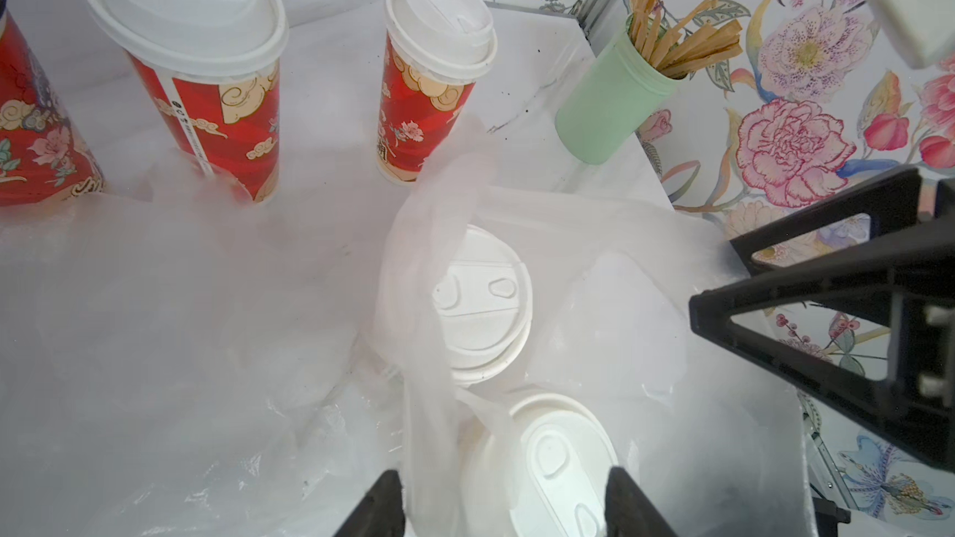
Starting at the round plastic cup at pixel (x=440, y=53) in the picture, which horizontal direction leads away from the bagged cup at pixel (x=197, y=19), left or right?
right

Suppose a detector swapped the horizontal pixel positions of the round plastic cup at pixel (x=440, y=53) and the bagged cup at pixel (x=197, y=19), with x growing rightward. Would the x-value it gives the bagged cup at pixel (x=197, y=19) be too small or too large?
too large

